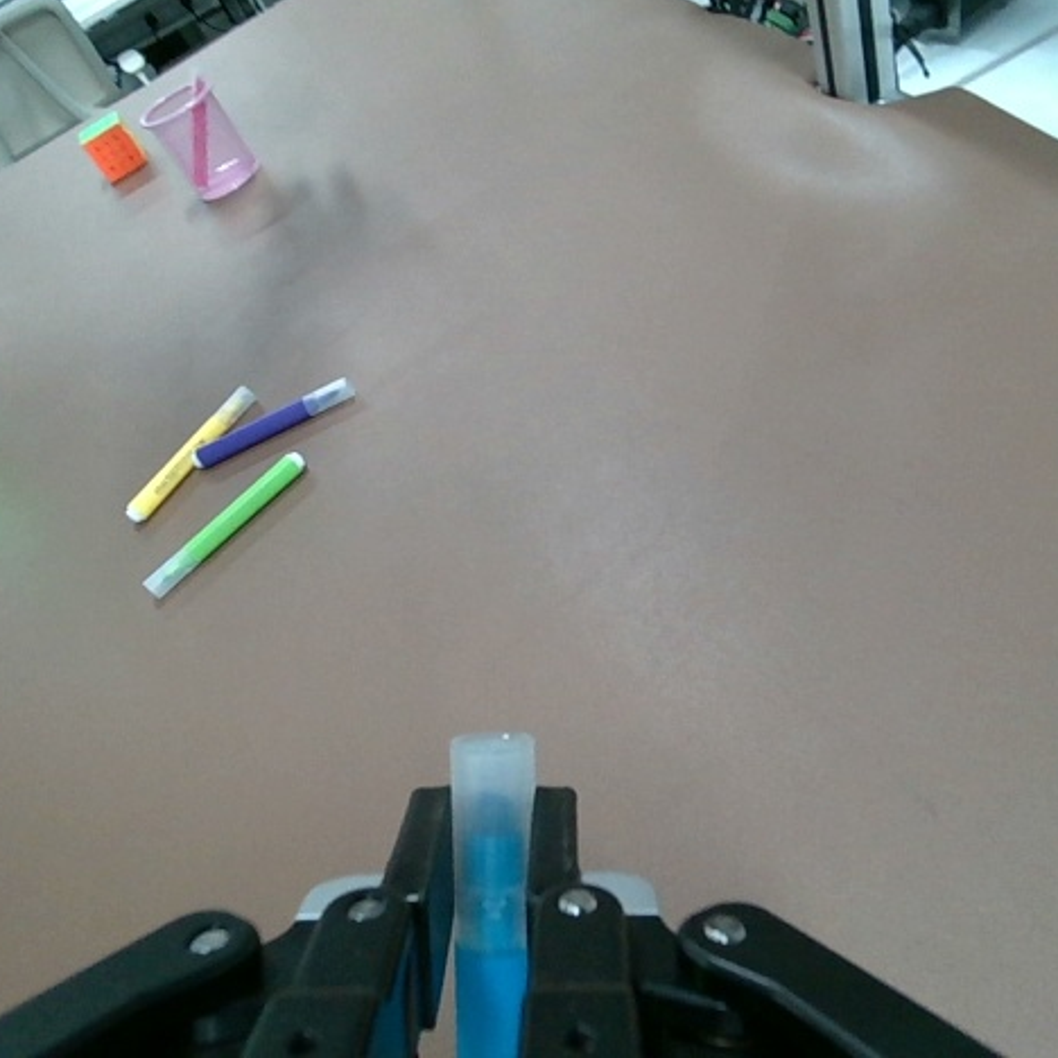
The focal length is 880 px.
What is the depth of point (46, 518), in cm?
69.3
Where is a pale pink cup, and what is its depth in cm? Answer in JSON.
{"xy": [204, 136], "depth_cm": 96.0}
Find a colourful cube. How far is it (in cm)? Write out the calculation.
Pixel: (109, 145)
Edge pixels: (92, 121), (132, 175)
Apparent size = √((132 − 92)² + (175 − 121)²) = 67 px
Physical size ≈ 9.5 cm
Depth = focal length × physical size / apparent size = 880 × 9.5 / 67 = 124.8 cm
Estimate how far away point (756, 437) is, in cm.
47.0
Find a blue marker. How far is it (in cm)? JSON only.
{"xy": [489, 880], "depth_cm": 14.2}
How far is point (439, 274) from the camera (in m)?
0.705
